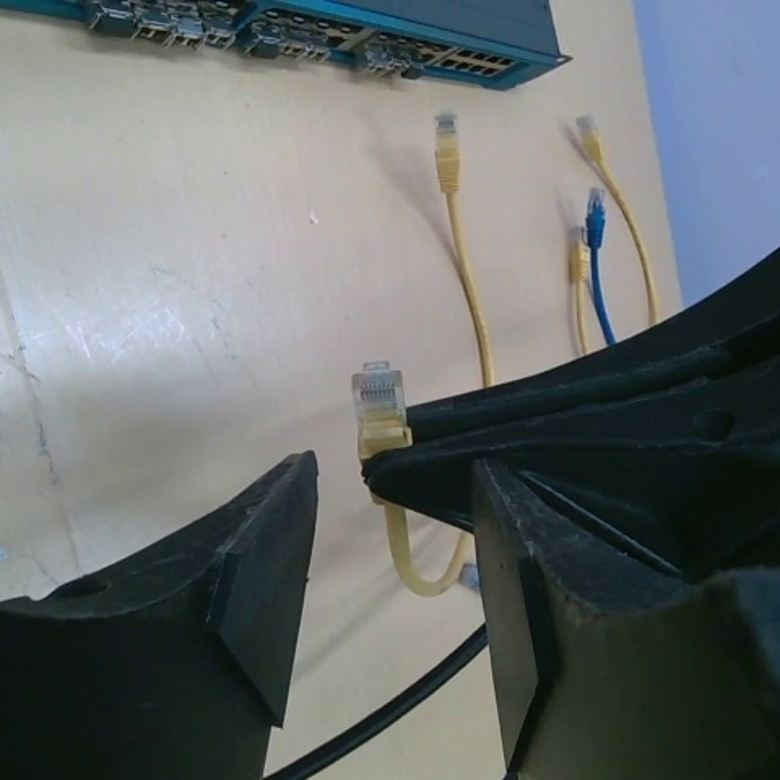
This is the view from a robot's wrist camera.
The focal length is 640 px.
I need to line up with the plug at (379, 398). How far sideways, in cm? Use signs: + is right.
Answer: -0.3
What forward distance along the approach axis separates the fingertips from the plug at (379, 398), in cm?
Answer: 1.3
